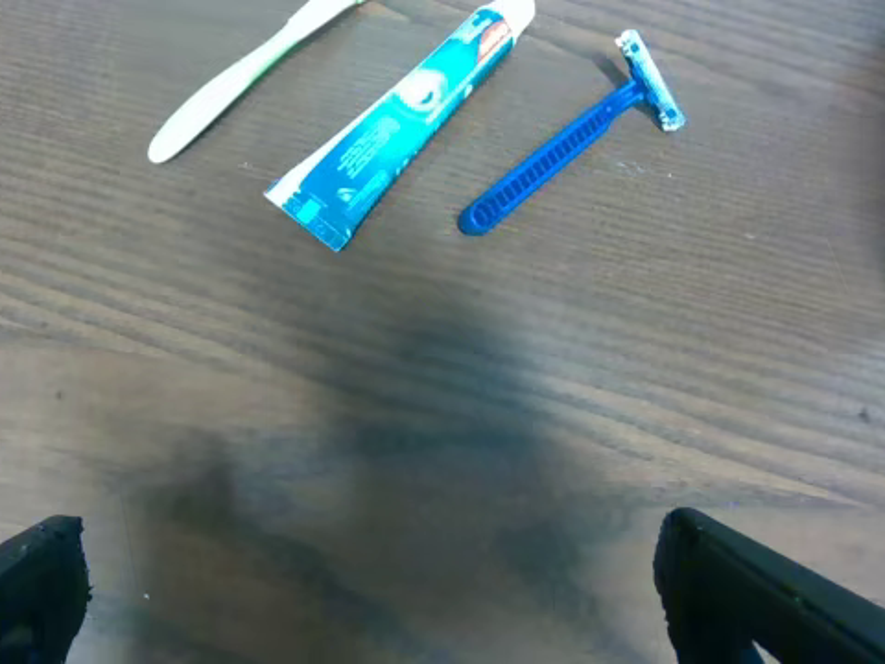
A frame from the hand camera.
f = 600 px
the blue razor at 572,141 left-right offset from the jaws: right: 8.2 centimetres
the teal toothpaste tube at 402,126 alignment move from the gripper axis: right: 1.6 centimetres, then up: 4.4 centimetres
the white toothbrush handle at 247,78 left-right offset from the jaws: left: 4.3 centimetres
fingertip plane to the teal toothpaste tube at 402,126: 15.7 centimetres
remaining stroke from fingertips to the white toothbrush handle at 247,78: 18.0 centimetres
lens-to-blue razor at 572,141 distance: 22.8 centimetres
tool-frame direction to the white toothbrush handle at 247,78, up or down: up
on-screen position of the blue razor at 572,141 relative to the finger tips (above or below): above
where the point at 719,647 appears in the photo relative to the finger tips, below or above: below
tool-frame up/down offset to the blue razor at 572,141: up: 3.8 centimetres
